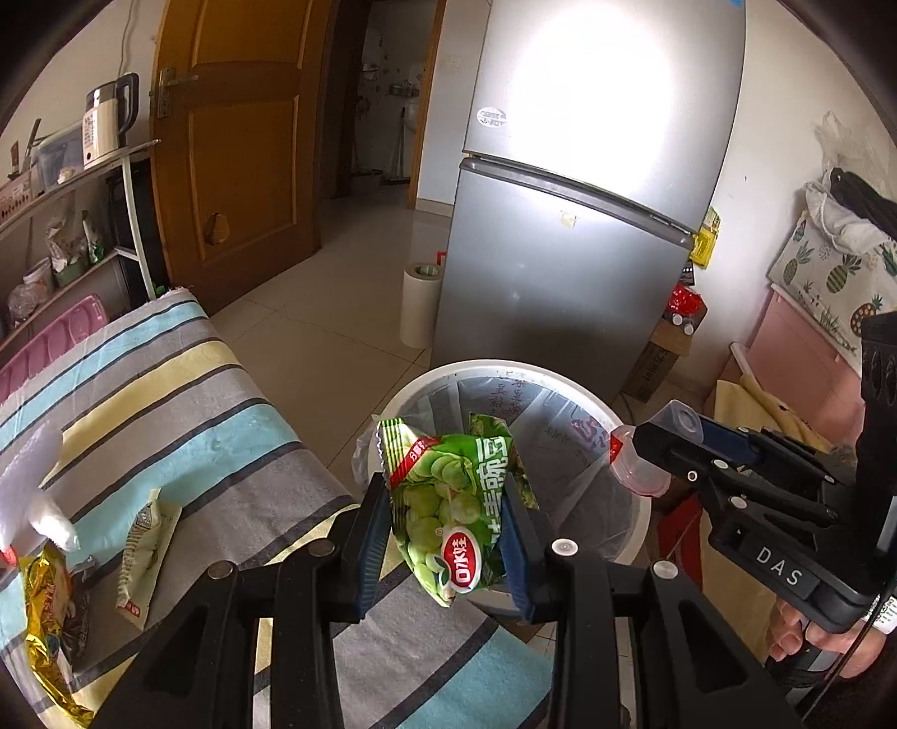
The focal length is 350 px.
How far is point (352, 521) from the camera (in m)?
0.089
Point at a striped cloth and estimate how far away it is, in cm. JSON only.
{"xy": [154, 403], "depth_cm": 19.5}
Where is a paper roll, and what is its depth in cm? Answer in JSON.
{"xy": [421, 287], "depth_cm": 93.5}
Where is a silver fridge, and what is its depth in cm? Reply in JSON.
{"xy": [599, 127], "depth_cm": 41.9}
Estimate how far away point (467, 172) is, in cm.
57.2
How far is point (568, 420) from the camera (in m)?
0.347
